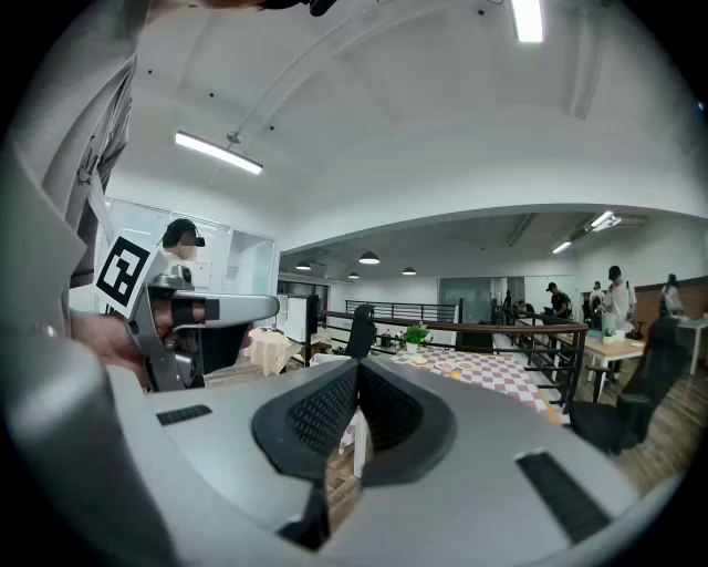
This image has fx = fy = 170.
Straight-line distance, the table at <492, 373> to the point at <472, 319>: 5.73 m.
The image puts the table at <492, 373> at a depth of 0.84 m.
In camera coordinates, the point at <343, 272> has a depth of 7.08 m.
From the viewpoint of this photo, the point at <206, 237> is 2.26 m away.
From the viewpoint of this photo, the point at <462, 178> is 1.52 m away.
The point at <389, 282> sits 6.93 m from the camera.
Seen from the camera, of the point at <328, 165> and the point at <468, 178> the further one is the point at <328, 165>.
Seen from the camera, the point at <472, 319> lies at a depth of 5.41 m.
